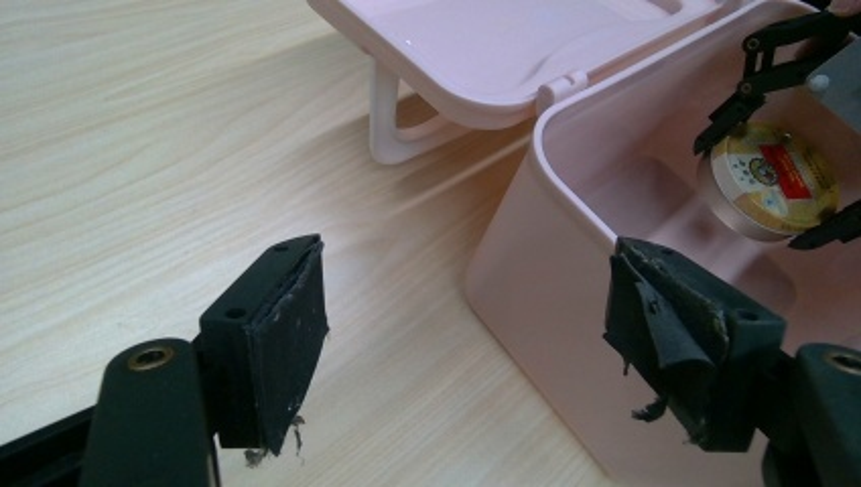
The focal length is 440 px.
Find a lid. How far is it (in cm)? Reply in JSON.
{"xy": [476, 51], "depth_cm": 22.0}
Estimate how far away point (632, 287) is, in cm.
8.9
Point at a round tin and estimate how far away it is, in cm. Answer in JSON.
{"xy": [766, 177], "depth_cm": 24.6}
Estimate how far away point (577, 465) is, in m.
0.22
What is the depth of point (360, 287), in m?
0.25
